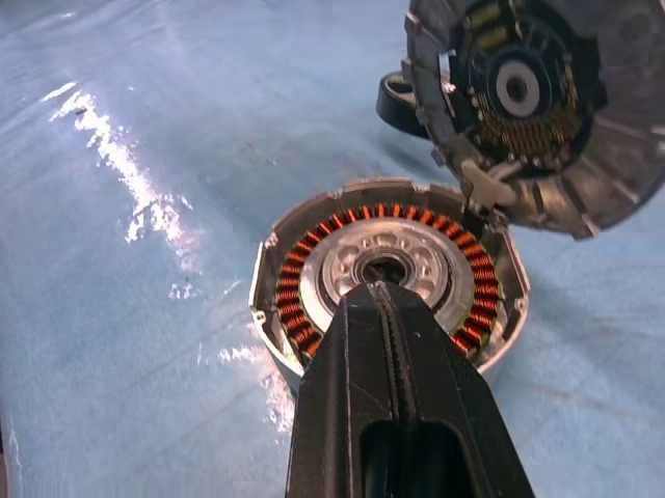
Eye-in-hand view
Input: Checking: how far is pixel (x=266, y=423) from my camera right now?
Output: 14.5 centimetres.
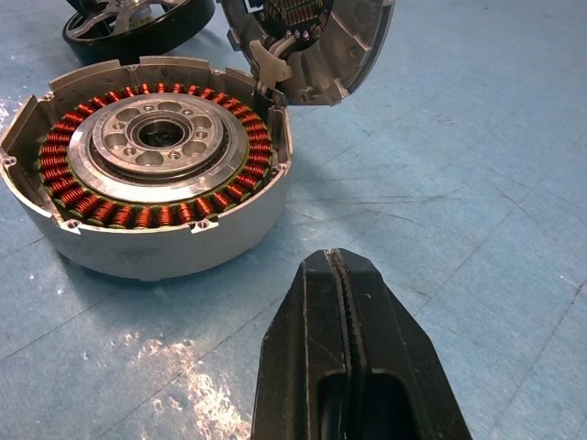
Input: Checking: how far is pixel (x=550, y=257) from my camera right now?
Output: 14.8 centimetres.
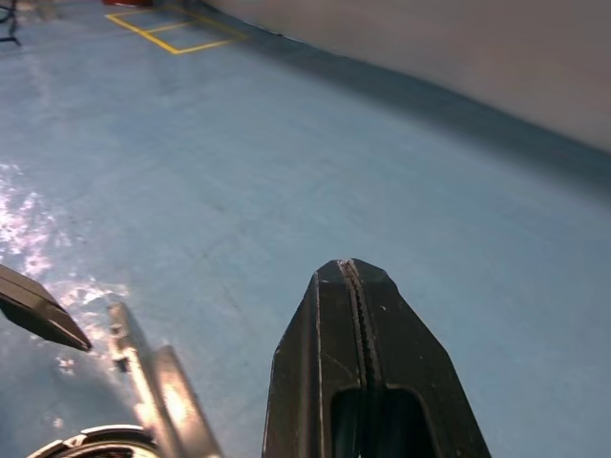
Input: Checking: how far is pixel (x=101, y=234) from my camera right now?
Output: 33.1 centimetres.
